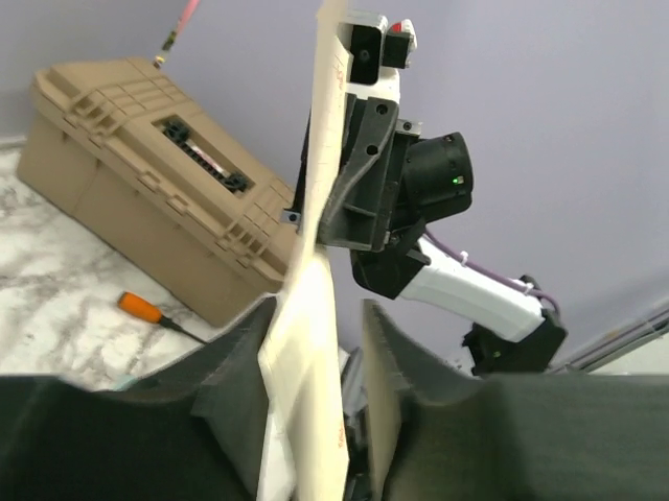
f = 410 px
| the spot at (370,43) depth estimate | 27.8 centimeters |
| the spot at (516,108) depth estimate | 72.2 centimeters |
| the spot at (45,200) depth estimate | 65.1 centimeters |
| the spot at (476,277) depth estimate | 45.5 centimeters |
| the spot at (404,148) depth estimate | 29.5 centimeters |
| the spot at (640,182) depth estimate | 71.8 centimeters |
